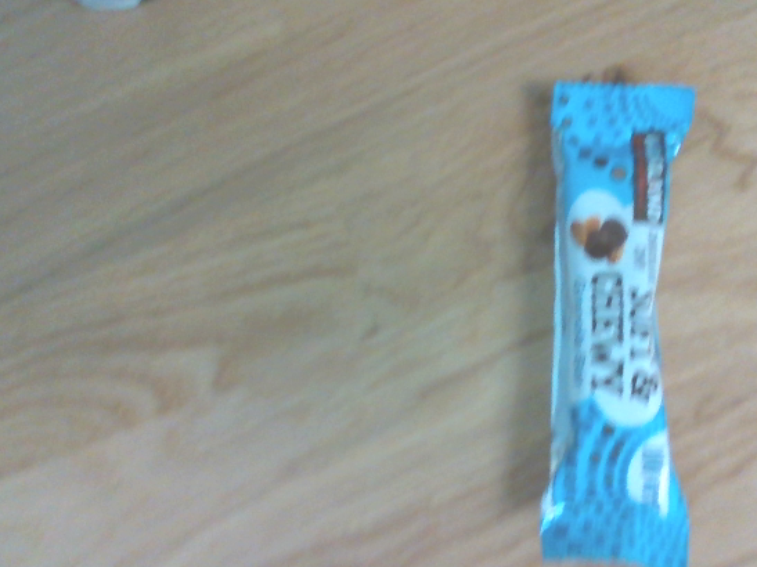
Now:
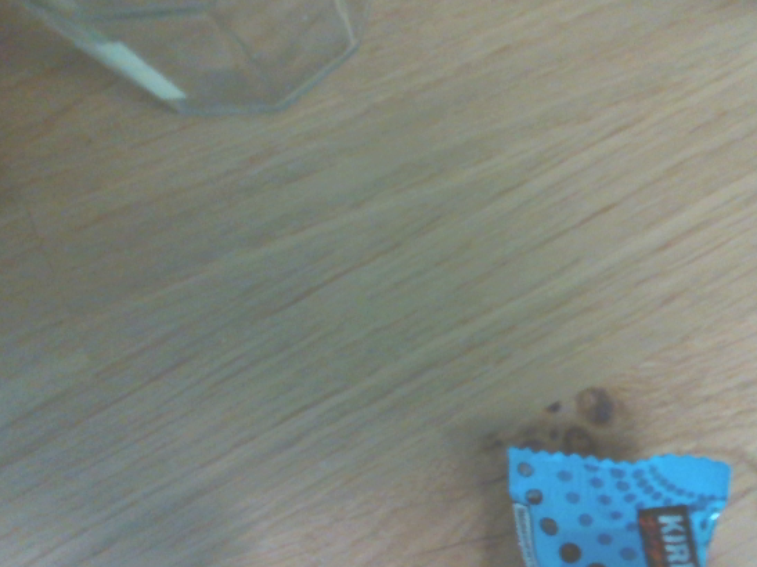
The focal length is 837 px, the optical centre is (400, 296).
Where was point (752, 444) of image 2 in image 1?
[716, 106]
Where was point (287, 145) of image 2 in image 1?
out of view
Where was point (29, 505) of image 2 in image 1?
[235, 121]
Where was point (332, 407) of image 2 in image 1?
[438, 71]
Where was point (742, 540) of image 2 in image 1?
[702, 166]
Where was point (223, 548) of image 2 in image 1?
[360, 155]
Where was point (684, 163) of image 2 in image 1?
out of view
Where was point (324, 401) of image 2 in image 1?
[433, 67]
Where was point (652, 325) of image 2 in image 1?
[658, 27]
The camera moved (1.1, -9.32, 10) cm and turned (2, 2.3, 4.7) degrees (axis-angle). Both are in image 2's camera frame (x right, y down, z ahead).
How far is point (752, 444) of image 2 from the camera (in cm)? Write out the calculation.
Match in image 1: (716, 106)
Lens distortion: small
Corrected for the turn = (716, 106) rotated by (-2, -2.3, -4.7) degrees = (661, 116)
Shift in y = 116 - 444 = -328 px
Pixels from centre = 116 - 296 = -180 px
Depth = (focal length * move down - pixels from centre * move ahead) / shift = (837 * (-9.32) - (-180) * 10) / (-328) = (-7800.84 - (-1800)) / (-328) = -6000.84 / (-328) = 18.3 cm
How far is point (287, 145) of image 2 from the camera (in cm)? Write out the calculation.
Match in image 1: out of view, so can't triangulate
Depth: about 20.1 cm
